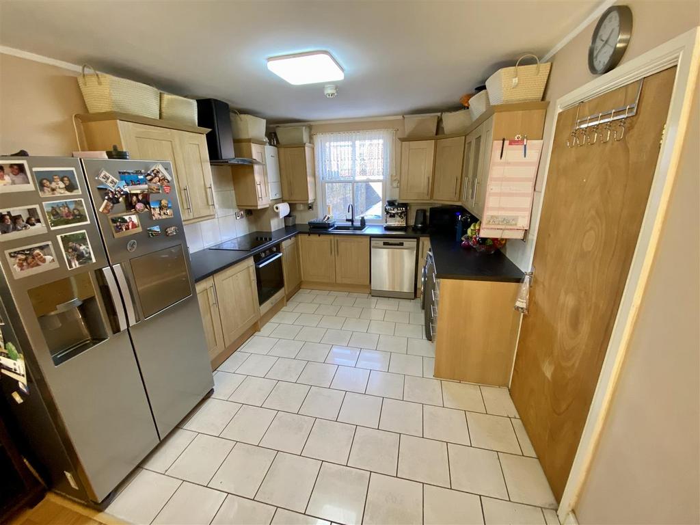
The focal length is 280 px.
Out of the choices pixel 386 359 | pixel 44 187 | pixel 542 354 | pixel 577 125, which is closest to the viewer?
pixel 44 187

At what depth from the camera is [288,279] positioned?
3.71 m

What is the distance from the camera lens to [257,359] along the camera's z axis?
260cm

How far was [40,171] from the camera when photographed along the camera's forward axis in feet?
3.68

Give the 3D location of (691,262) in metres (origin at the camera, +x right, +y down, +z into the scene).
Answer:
(0.97, 0.00, 0.78)

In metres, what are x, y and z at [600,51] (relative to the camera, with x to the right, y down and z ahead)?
(1.16, -0.97, 1.28)

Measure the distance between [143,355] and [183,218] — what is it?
1.16 meters

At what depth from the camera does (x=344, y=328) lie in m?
3.09

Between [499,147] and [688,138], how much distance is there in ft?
3.82

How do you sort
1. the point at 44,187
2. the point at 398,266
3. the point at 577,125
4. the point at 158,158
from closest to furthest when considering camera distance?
the point at 44,187
the point at 577,125
the point at 158,158
the point at 398,266

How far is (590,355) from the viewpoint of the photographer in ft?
3.91

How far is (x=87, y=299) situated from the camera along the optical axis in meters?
1.35

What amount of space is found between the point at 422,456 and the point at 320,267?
2714 mm

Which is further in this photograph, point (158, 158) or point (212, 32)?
point (158, 158)

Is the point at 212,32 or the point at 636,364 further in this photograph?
the point at 212,32

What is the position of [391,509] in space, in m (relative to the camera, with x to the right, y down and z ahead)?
(0.21, 1.25, 1.40)

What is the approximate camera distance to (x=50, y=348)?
4.01 ft

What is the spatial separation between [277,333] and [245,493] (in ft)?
5.35

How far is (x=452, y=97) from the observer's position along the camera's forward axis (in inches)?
114

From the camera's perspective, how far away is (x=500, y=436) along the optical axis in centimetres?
177

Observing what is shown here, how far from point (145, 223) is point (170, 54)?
107cm

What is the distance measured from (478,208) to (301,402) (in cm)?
210

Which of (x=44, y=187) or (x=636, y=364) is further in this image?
(x=44, y=187)
